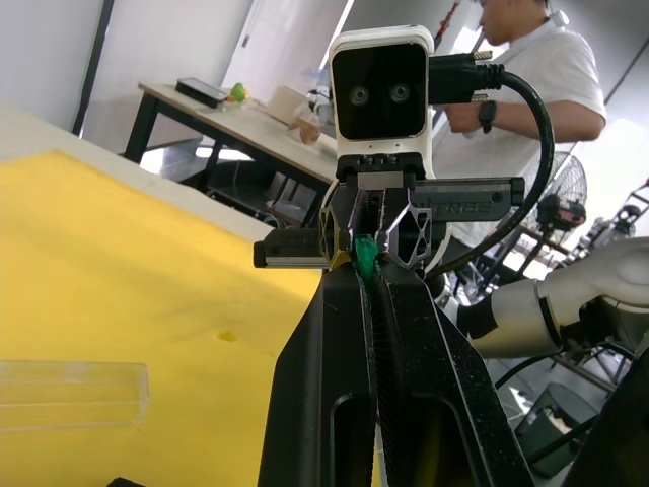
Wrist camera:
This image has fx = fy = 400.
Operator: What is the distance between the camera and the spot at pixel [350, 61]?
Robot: From the viewpoint of this photo, the spot at pixel [350, 61] is 16.5 centimetres away.
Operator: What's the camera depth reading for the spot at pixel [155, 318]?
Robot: Judging by eye, the spot at pixel [155, 318] is 36.9 centimetres from the camera.
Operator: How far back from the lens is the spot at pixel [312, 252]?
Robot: The spot at pixel [312, 252] is at a depth of 19.5 centimetres.
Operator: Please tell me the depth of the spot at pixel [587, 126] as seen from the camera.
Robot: From the viewpoint of this photo, the spot at pixel [587, 126] is 89.0 centimetres away.
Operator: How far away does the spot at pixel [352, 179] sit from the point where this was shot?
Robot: From where the picture was taken, the spot at pixel [352, 179] is about 17.5 centimetres away.
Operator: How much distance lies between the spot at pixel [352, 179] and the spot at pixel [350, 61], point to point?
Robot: Measured point to point, the spot at pixel [352, 179] and the spot at pixel [350, 61] are 4.9 centimetres apart.
